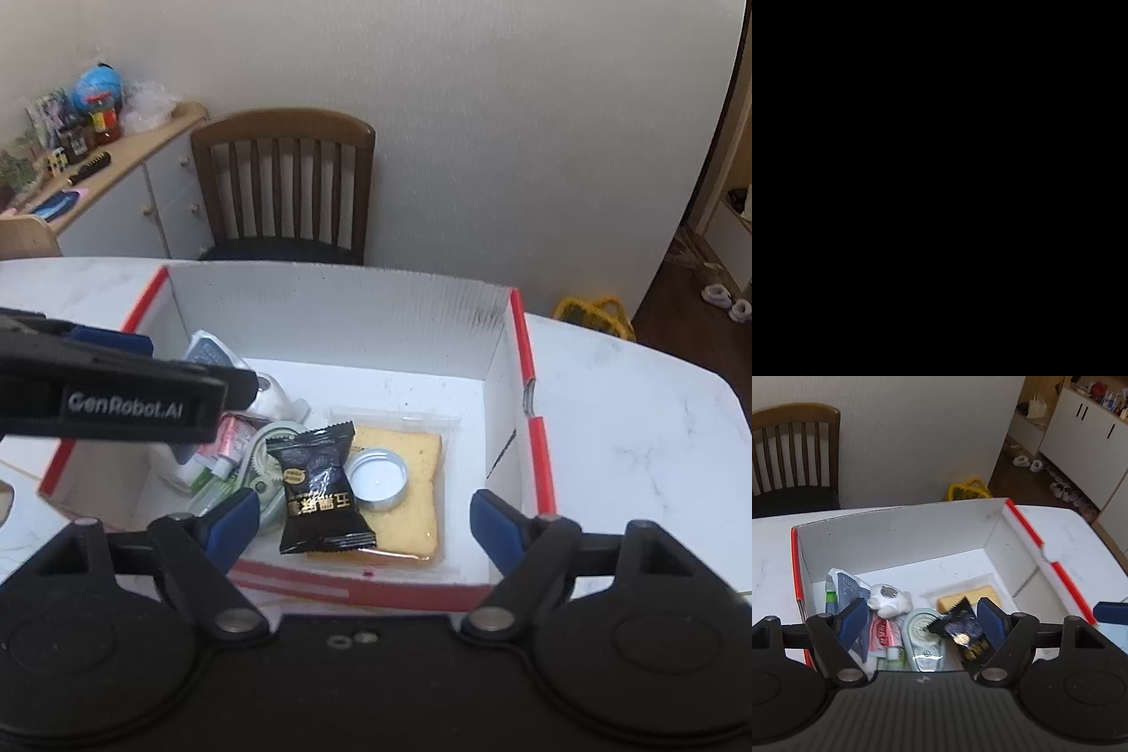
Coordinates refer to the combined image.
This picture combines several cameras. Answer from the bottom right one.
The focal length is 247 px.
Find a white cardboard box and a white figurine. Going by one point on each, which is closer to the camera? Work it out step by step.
White cardboard box: at (797, 567), depth ~ 20.7 cm
White figurine: at (889, 601), depth ~ 26.3 cm
Compare the depths: 20.7 < 26.3
Closer to the camera: white cardboard box
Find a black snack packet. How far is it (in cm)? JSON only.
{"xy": [965, 627], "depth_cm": 23.5}
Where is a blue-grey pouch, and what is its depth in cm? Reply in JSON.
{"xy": [848, 584], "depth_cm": 25.5}
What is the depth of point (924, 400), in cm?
92.0
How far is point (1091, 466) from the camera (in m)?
1.791
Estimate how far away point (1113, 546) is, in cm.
167.8
